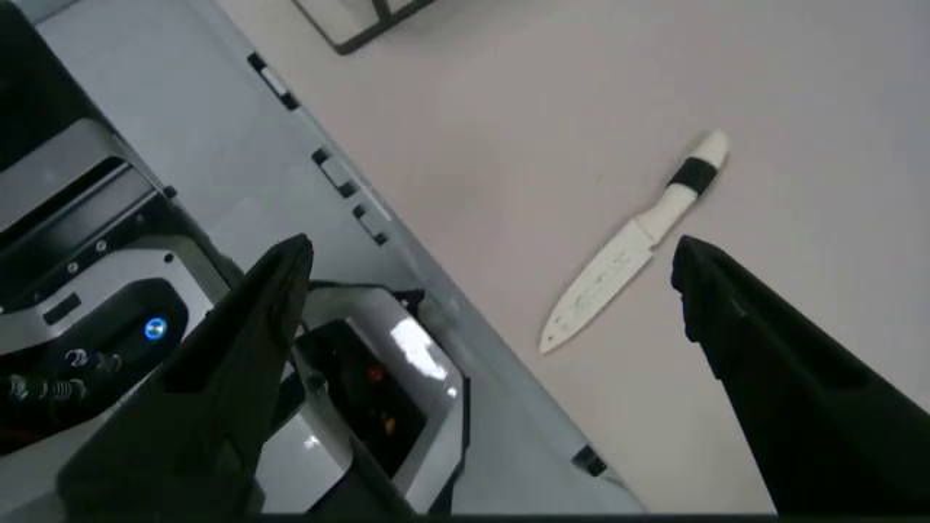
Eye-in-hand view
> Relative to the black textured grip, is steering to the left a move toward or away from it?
away from
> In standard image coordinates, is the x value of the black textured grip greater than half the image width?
yes
